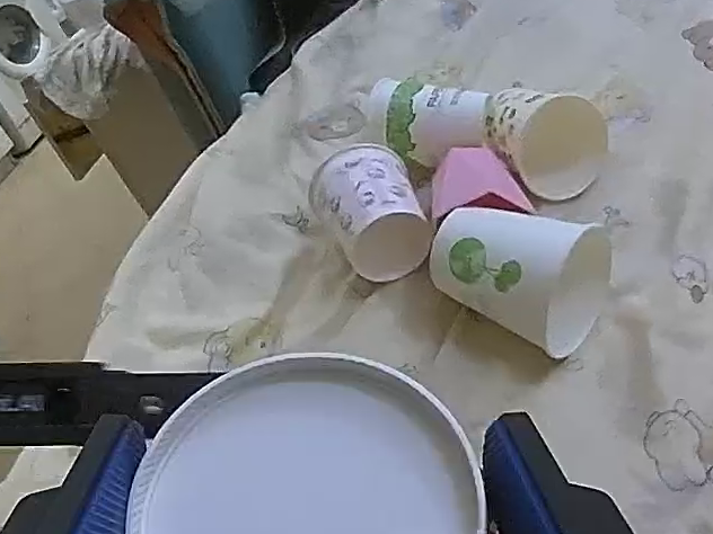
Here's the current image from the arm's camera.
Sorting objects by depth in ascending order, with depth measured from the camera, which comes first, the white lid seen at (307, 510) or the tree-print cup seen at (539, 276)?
The white lid.

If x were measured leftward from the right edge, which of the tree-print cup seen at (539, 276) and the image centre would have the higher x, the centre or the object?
The centre.

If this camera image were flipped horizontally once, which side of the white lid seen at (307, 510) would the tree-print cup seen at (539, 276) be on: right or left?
Left.

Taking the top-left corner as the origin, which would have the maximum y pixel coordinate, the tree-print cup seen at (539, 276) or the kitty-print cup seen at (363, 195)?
The tree-print cup.

